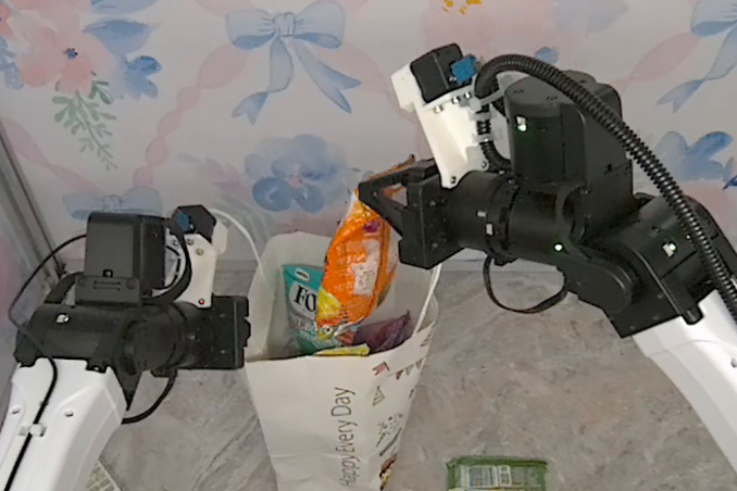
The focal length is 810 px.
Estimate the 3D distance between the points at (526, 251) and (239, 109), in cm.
63.1
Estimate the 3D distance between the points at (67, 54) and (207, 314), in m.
0.494
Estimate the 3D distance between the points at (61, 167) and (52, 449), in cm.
75.0
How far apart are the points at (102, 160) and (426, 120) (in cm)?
70.3
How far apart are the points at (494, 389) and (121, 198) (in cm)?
60.2
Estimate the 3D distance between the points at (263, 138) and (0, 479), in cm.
71.0
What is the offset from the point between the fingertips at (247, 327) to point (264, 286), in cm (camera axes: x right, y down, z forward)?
1.0, -4.6, 5.1
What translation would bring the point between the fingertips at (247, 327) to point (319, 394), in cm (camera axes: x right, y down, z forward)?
7.4, 6.8, -1.2
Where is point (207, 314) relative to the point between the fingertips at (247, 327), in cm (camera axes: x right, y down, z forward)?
-1.7, -0.9, -10.4
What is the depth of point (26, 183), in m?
1.146
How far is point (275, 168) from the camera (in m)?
1.145
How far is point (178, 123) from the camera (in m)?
1.080
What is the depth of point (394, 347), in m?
0.792
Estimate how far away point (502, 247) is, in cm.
56.9
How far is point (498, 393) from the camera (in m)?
1.089
